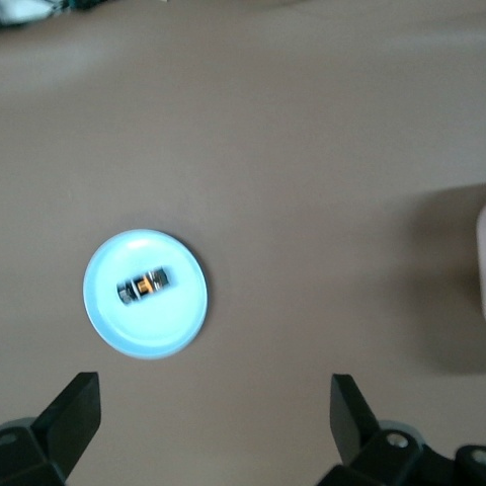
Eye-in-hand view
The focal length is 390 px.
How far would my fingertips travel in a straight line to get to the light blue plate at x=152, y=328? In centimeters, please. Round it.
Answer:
approximately 44 cm
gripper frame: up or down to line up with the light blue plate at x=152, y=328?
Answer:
down
